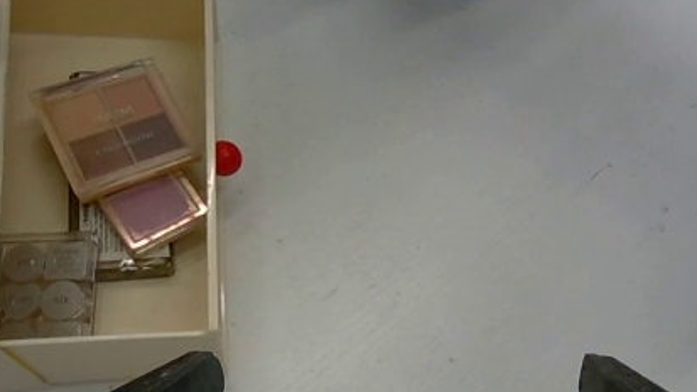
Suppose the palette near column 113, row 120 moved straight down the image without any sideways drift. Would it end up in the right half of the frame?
no

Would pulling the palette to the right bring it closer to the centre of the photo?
yes

